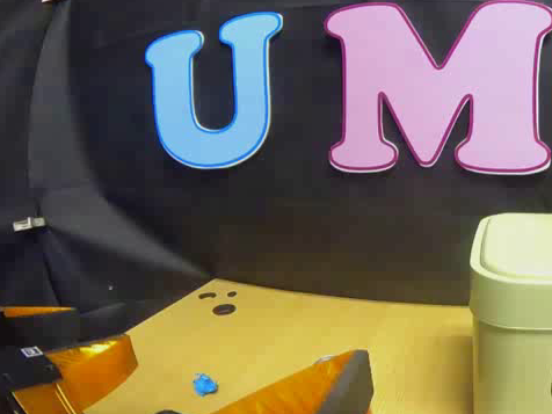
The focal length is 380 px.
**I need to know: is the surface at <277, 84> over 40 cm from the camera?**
yes

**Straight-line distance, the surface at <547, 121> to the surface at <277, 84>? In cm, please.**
Estimated: 43.6 cm.

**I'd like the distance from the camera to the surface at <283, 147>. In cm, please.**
Roughly 64.4 cm from the viewpoint.

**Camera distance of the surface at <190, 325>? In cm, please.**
Looks like 75.7 cm.

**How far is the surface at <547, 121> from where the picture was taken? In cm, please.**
The surface at <547, 121> sits about 41.2 cm away.

